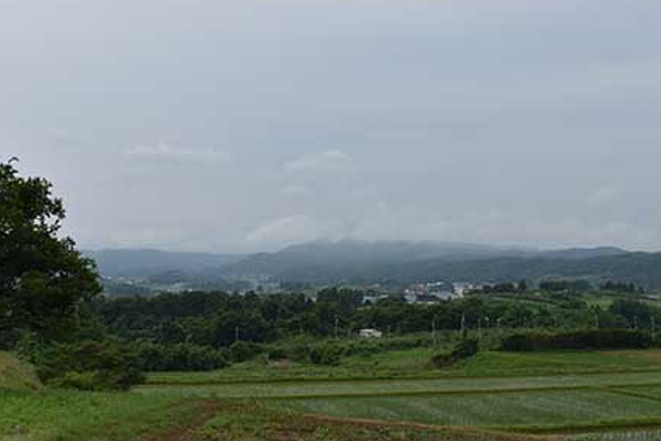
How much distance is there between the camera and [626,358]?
56.6 m

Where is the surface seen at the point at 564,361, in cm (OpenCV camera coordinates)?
(1785, 1094, 5456)

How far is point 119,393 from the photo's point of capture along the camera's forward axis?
80.9 ft

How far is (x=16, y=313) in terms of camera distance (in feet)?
74.1

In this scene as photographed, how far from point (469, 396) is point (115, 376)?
2041cm

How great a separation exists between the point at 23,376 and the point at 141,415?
2030 centimetres

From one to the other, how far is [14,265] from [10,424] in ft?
27.9

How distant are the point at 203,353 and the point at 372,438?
49.9 meters

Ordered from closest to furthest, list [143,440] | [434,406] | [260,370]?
[143,440], [434,406], [260,370]

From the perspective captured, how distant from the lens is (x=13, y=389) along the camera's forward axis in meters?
22.6

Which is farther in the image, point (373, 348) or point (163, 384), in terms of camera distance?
point (373, 348)

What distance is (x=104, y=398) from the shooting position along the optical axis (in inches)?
867

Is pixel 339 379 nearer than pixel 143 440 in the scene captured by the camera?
No

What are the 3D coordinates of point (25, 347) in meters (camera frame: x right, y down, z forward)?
(-26.96, 11.25, 58.35)

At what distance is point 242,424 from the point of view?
20.1 metres

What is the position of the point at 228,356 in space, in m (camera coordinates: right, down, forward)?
(-10.82, 14.44, 71.51)

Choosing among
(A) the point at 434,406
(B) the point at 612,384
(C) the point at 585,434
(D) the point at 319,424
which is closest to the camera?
(D) the point at 319,424

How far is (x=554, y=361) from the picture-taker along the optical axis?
5411cm

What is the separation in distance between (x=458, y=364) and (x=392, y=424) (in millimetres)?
35796

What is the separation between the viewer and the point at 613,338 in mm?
64103

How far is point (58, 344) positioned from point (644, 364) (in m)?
45.3

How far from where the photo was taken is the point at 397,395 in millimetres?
36185
